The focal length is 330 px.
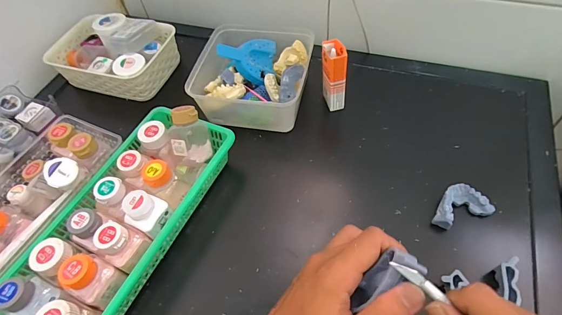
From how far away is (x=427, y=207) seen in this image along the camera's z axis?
404 mm

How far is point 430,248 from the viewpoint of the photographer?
0.371m

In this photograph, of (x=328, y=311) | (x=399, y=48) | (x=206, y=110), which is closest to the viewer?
(x=328, y=311)

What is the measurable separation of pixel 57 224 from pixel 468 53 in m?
0.607

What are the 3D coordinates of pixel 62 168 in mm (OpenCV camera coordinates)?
(-247, 13, 376)

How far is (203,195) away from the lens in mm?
435

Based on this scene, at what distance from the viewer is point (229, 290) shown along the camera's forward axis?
0.366m

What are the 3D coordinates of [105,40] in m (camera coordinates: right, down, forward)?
(-0.305, -0.204, 0.574)

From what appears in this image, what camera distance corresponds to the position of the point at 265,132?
19.51 inches

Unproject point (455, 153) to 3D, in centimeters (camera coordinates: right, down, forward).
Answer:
(23.5, -0.5, 44.6)

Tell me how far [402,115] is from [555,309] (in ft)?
0.925

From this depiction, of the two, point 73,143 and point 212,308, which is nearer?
point 212,308

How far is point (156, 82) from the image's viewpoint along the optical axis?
0.557m

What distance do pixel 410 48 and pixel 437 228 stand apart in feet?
1.000

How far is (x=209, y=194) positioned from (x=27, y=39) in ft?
1.521

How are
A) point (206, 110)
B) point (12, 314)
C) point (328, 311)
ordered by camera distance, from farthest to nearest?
point (206, 110) → point (12, 314) → point (328, 311)

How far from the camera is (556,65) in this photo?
1.587 ft

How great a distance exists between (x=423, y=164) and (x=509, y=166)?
0.348 feet

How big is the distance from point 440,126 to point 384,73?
130mm

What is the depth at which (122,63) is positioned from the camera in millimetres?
530

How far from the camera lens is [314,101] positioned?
20.69 inches

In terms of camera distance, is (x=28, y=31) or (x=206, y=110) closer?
(x=206, y=110)
